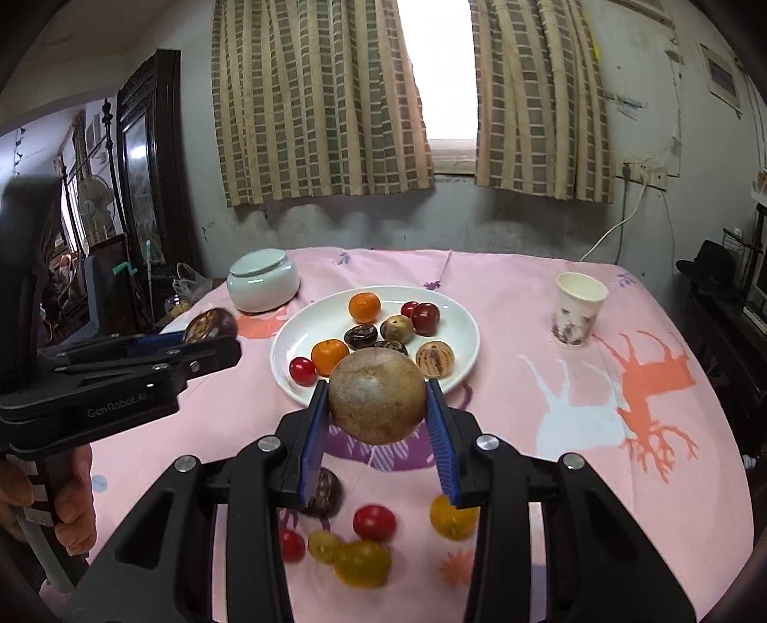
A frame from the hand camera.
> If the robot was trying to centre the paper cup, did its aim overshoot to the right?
no
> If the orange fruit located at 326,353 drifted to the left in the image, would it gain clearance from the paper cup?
yes
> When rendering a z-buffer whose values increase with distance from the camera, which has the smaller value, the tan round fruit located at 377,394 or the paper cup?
the tan round fruit
